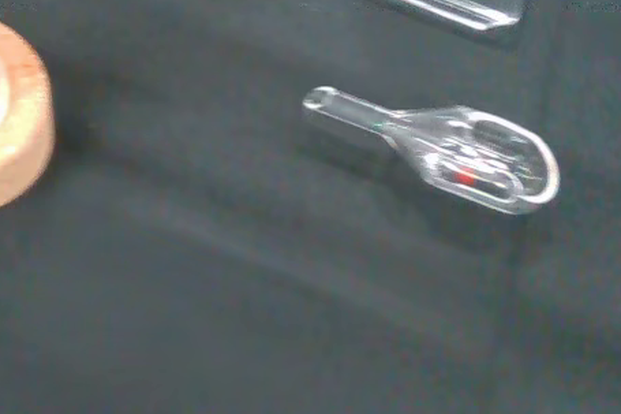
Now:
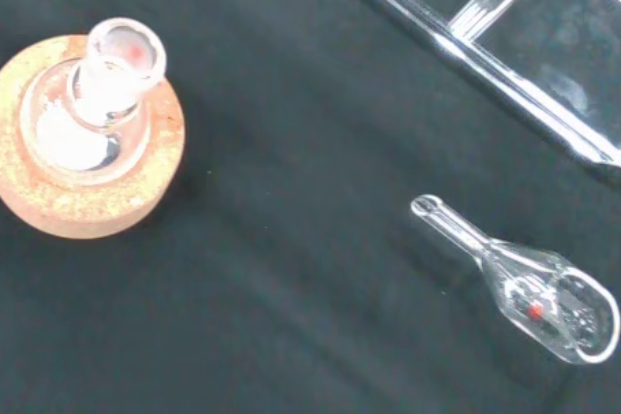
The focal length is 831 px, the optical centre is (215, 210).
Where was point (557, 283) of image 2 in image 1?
[475, 136]
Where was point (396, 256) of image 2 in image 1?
[307, 158]
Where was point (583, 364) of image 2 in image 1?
[529, 210]
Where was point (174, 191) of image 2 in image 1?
[59, 150]
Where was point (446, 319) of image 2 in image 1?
[376, 205]
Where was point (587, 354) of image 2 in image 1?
[529, 196]
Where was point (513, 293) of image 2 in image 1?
[434, 160]
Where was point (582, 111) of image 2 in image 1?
out of view
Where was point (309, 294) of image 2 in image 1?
[226, 215]
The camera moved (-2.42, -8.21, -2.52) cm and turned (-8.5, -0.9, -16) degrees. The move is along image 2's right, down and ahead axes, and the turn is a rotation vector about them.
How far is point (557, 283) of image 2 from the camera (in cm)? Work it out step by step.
In image 1: (475, 136)
Lens distortion: small
Corrected for the turn = (475, 136) rotated by (8.5, 0.9, 16) degrees = (522, 89)
Parallax in y = 89 - 283 = -194 px
Pixels from centre = 89 - 210 = -121 px
Depth = (focal length * move down - pixels from centre * move ahead) / parallax = (831 * (-8.21) - (-121) * (-2.52)) / (-194) = (-6822.51 - 304.92) / (-194) = -7127.43 / (-194) = 36.7 cm
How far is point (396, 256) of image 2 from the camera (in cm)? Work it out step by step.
In image 1: (307, 158)
Lens distortion: small
Corrected for the turn = (307, 158) rotated by (8.5, 0.9, 16) degrees = (350, 64)
Parallax in y = 64 - 256 = -192 px
Pixels from centre = 64 - 210 = -146 px
Depth = (focal length * move down - pixels from centre * move ahead) / parallax = (831 * (-8.21) - (-146) * (-2.52)) / (-192) = (-6822.51 - 367.92) / (-192) = -7190.43 / (-192) = 37.5 cm
